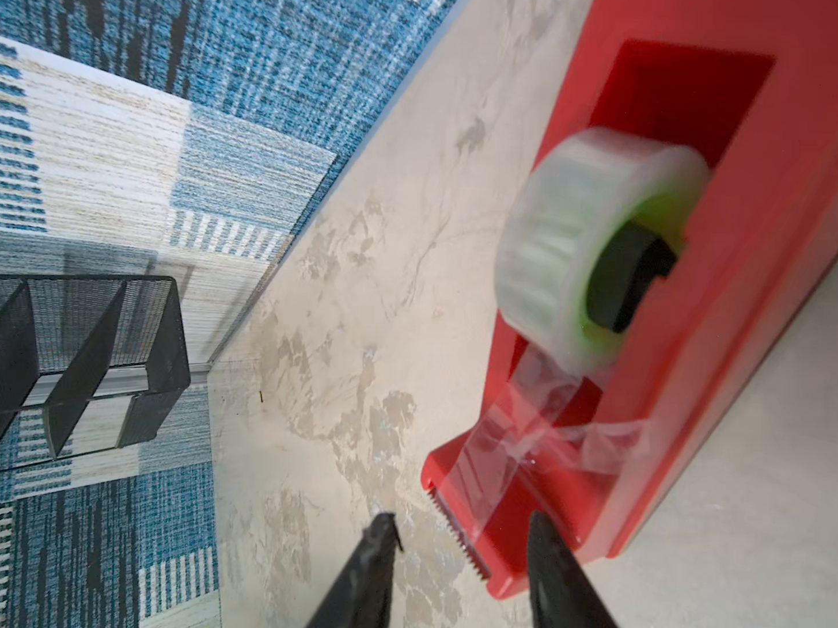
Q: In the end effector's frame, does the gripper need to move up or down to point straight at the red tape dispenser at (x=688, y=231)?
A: up
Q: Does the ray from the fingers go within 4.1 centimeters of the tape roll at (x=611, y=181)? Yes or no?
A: no
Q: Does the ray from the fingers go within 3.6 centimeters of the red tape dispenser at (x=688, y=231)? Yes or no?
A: no
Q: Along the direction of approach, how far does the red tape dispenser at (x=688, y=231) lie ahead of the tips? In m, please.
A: 0.011
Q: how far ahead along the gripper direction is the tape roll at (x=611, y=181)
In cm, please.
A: 1.4
